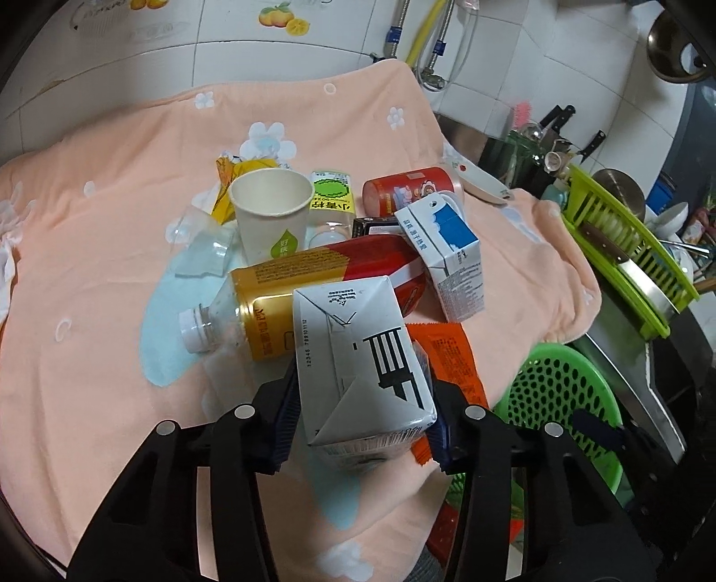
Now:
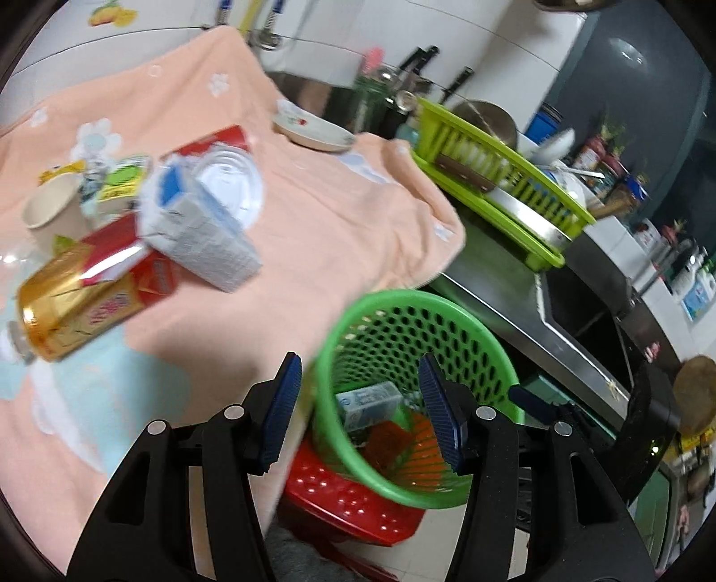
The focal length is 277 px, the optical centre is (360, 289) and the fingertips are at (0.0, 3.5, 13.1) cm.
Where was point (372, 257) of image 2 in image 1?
[546, 314]
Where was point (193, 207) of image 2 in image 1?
[477, 252]
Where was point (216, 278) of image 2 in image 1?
[452, 313]
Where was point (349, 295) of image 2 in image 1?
[532, 345]
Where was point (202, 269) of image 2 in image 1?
[449, 304]
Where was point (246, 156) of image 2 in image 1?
[455, 201]
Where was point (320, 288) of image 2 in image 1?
[516, 336]
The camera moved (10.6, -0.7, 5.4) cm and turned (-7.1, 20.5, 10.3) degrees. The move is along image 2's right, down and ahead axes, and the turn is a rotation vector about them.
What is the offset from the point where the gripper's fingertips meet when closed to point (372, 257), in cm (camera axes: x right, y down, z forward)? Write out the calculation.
In image 1: (546, 314)
Lens distortion: too large to triangulate
Estimated depth ≈ 31.4 cm
Right of the camera = (x - centre x) × depth / focal length = (372 - 360) × 31.4 / 277 = 1.4 cm
Down from the camera = (y - centre y) × depth / focal length = (257 - 289) × 31.4 / 277 = -3.6 cm
Offset = (right, down, depth) - fingertips = (1.4, -3.6, 31.4) - (0.0, 3.5, 13.1) = (1.4, -7.1, 18.3) cm
If I closed now, would that point be between the fingertips? no
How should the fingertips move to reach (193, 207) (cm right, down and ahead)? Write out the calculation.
In image 1: (477, 252)
Lens distortion: too large to triangulate
Estimated depth ≈ 13.7 cm
Right of the camera ≈ -9.9 cm
Down from the camera ≈ -4.9 cm
Offset = (right, down, depth) - fingertips = (-9.9, -4.9, 13.7) - (0.0, 3.5, 13.1) = (-9.9, -8.4, 0.6) cm
If I closed now, would that point be between the fingertips? no
